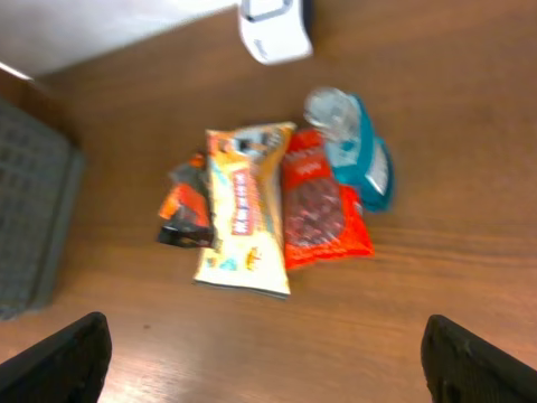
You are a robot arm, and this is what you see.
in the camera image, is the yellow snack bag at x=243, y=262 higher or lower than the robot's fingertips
Higher
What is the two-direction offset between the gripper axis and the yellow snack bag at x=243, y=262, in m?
Left 0.027 m, down 0.179 m
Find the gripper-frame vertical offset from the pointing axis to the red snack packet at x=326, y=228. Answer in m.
Down 0.121 m
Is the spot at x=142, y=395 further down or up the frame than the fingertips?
Down
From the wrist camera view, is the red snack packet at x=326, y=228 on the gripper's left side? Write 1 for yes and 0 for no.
0
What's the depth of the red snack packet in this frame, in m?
0.394 m
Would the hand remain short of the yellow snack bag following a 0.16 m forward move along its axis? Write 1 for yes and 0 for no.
1
